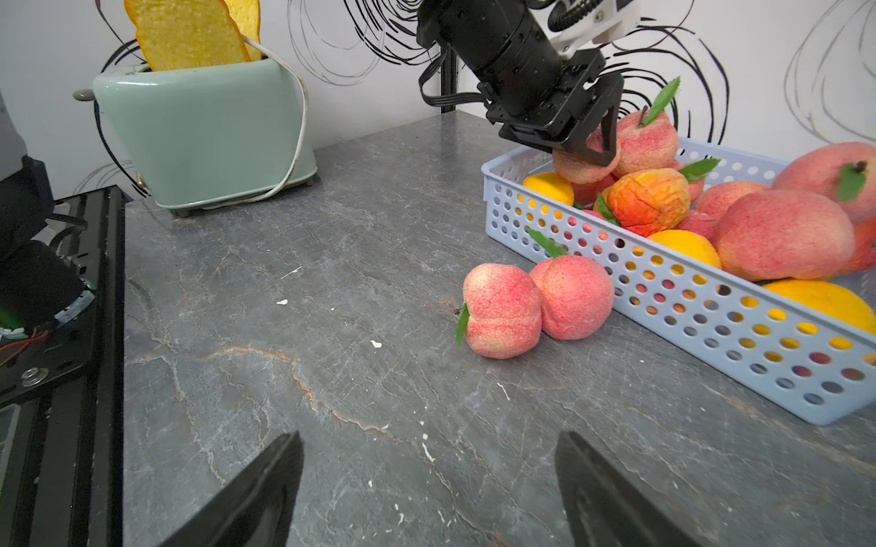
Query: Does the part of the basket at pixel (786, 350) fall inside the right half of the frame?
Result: yes
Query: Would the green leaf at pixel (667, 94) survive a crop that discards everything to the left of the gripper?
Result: yes
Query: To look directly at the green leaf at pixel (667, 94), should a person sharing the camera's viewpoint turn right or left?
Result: right
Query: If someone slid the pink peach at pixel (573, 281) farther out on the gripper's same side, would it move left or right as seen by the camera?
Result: right
